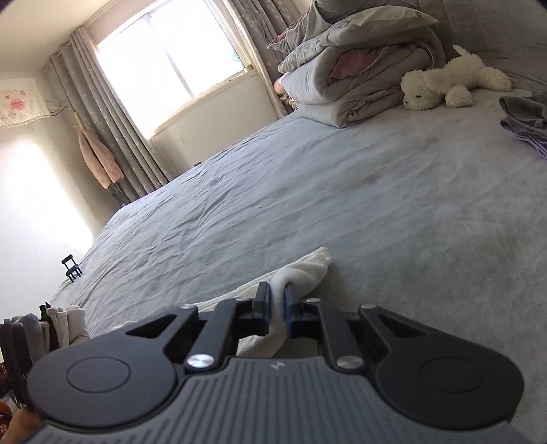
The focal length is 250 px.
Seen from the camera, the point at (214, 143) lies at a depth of 97 in.
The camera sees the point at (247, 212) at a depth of 20 in.
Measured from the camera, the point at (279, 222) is 17 in away.
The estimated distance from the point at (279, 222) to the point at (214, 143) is 91 in.
